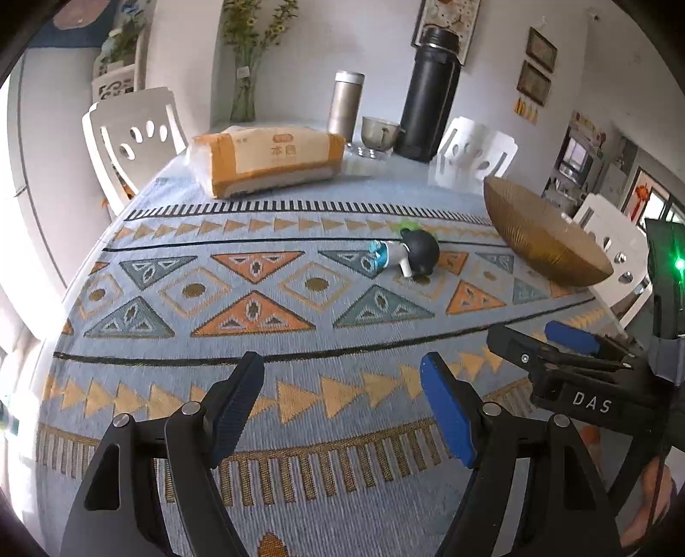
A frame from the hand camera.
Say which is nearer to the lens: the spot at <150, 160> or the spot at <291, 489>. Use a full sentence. Comparing the spot at <150, 160> with the spot at <291, 489>, the nearer to the camera is the spot at <291, 489>.
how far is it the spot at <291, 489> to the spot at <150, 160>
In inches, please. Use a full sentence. The Euclidean distance from the spot at <291, 489> to the spot at <150, 160> measures 28.1 inches.
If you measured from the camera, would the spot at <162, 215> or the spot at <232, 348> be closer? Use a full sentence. Looking at the spot at <162, 215> and the spot at <232, 348>, what sits nearer the lens is the spot at <232, 348>.
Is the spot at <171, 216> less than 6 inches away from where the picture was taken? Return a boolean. false
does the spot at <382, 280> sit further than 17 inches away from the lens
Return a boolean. false
